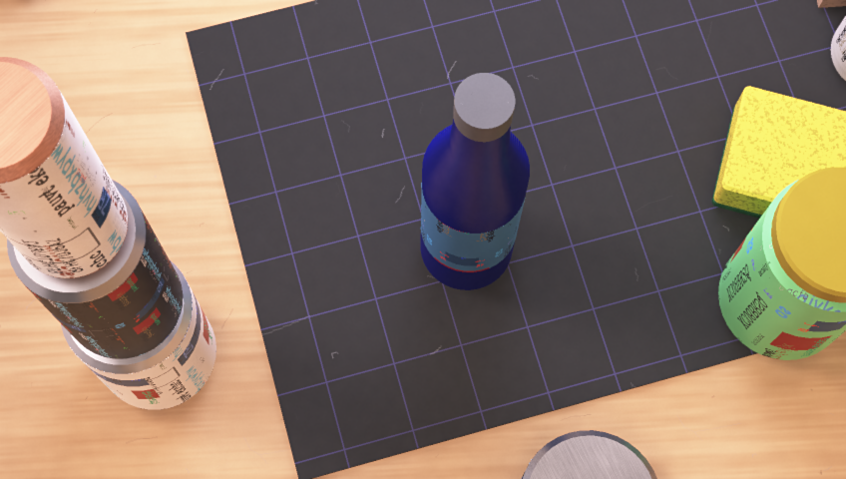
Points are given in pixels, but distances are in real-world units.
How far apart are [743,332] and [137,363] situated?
37.0 cm

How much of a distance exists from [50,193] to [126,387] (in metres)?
0.270

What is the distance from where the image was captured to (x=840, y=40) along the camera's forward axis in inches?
35.91

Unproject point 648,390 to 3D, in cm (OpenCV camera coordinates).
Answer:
(14.3, 9.5, 86.7)

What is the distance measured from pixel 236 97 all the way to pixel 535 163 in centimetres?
20.5

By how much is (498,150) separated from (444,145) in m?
0.040

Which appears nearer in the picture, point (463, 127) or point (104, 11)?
point (463, 127)

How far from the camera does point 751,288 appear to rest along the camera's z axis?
31.68 inches

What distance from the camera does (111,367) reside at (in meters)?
0.758

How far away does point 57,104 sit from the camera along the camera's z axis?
1.737 ft

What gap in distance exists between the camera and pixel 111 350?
2.411ft

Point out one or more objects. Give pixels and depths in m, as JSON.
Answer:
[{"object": "bottle", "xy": [473, 187], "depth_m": 0.731}]

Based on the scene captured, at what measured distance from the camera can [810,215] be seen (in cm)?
75.3

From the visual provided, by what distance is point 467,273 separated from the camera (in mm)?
850

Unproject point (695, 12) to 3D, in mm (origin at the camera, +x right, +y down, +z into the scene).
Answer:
(188, -157, 948)

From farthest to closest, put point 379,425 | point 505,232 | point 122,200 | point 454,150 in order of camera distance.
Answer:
point 379,425
point 505,232
point 454,150
point 122,200

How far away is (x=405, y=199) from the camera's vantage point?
2.963ft

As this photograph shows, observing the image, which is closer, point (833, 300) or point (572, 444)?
point (833, 300)
